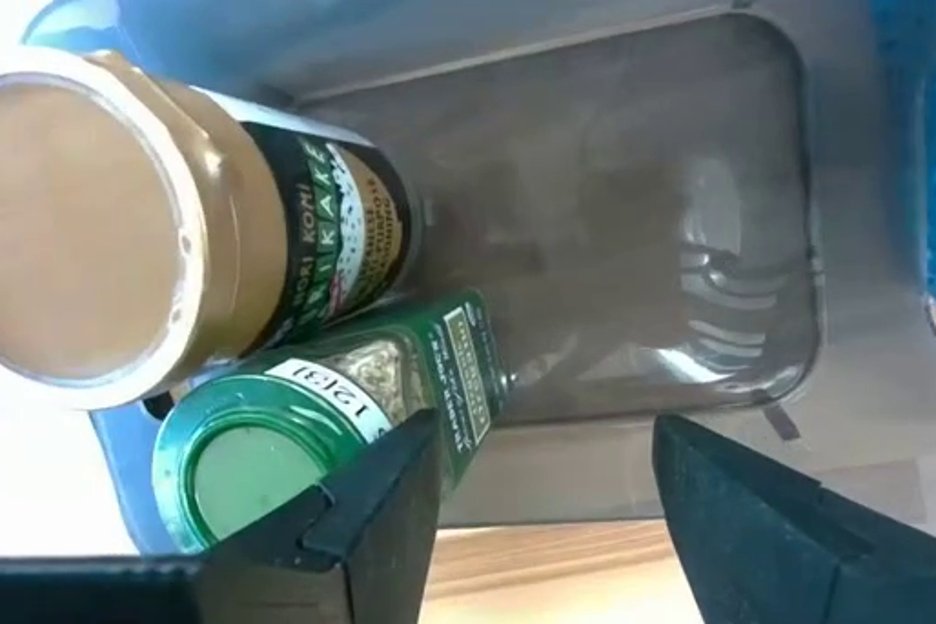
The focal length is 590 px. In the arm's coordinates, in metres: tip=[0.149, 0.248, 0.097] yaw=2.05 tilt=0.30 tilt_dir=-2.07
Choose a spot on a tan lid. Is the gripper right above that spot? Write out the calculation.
Tan lid: pixel (111, 279)
Going straight down, the gripper lands at: (572, 361)
Error right in the picture ~ -0.070 m
Error up in the picture ~ 0.030 m
Picture right, in the arm's axes = (cos(yaw), sin(yaw)) = (cos(2.05), sin(2.05)) = (-0.461, 0.887)
Picture up, in the arm's axes = (-sin(yaw), cos(yaw)) = (-0.887, -0.461)
Move = error right * picture right + error up * picture up = -0.070 * (-0.461, 0.887) + 0.030 * (-0.887, -0.461) = (0.006, -0.076) m
Target = tip + move = (0.149, 0.248) + (0.006, -0.076) = (0.155, 0.172) m
Distance to move = sqrt(0.006**2 + (-0.076)**2) = 0.076 m
Lined up (within 0.02 m)? 0.076 >= 0.02, so no
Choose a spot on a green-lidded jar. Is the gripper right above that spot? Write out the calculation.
Green-lidded jar: pixel (277, 421)
Going straight down, the gripper lands at: (572, 361)
Error right in the picture ~ -0.046 m
Error up in the picture ~ 0.005 m, after correcting for the viewing angle (in raw pixels, the point is below the landing spot)
Picture right, in the arm's axes = (cos(yaw), sin(yaw)) = (cos(2.05), sin(2.05)) = (-0.461, 0.887)
Picture up, in the arm's axes = (-sin(yaw), cos(yaw)) = (-0.887, -0.461)
Move = error right * picture right + error up * picture up = -0.046 * (-0.461, 0.887) + 0.005 * (-0.887, -0.461) = (0.017, -0.043) m
Target = tip + move = (0.149, 0.248) + (0.017, -0.043) = (0.166, 0.205) m
Distance to move = sqrt(0.017**2 + (-0.043)**2) = 0.046 m
Lined up (within 0.02 m)? 0.046 >= 0.02, so no
